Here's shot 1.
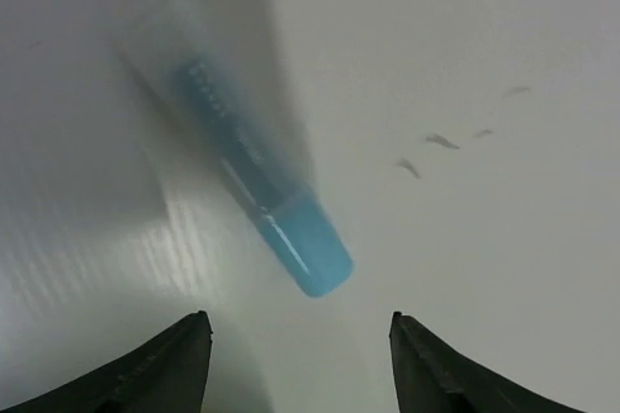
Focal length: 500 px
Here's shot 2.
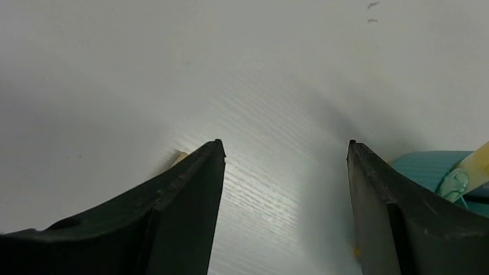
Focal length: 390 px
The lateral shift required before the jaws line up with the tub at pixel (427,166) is 10.9 cm to the right.
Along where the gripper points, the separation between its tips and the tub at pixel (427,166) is 8.0 cm.
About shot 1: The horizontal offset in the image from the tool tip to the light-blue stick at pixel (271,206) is 1.0 cm to the left.
